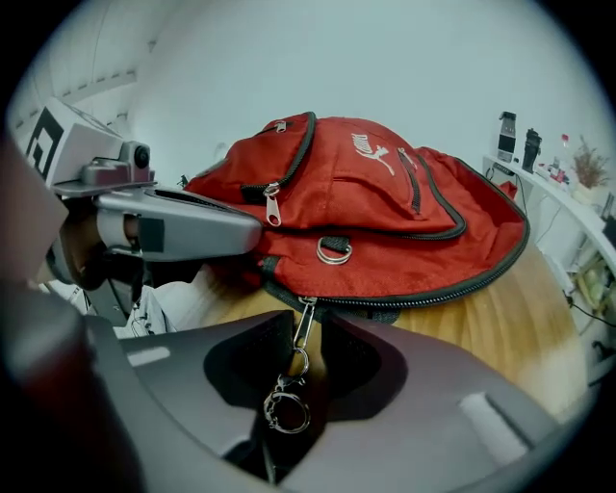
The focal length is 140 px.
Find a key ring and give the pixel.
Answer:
[307,362]

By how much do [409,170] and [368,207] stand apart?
11.5 cm

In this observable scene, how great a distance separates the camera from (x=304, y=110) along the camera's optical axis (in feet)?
2.152

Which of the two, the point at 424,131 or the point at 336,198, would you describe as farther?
the point at 424,131

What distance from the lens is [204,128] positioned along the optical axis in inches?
35.65

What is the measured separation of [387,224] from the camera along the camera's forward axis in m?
0.120

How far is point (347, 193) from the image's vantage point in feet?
0.396

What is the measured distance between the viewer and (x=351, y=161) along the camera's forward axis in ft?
0.429

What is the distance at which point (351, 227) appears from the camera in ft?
0.412

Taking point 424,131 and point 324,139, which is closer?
point 324,139

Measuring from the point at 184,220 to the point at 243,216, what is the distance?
3.9cm

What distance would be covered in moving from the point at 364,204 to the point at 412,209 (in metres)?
0.063

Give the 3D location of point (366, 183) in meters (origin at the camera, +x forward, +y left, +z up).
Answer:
(0.122, -0.052, 0.054)

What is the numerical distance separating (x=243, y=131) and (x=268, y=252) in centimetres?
117.2

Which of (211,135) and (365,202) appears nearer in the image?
(365,202)

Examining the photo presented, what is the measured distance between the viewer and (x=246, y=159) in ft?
0.480

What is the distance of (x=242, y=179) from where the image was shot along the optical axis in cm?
13.7

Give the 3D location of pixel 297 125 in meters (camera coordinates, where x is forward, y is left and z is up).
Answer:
(0.180, 0.016, 0.172)
